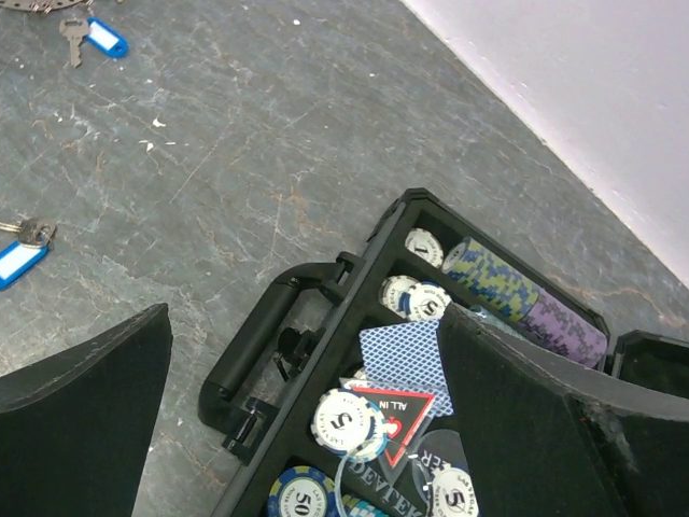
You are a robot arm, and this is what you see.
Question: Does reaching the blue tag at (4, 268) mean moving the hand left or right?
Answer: left

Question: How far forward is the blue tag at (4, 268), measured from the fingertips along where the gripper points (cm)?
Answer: around 11.3 centimetres

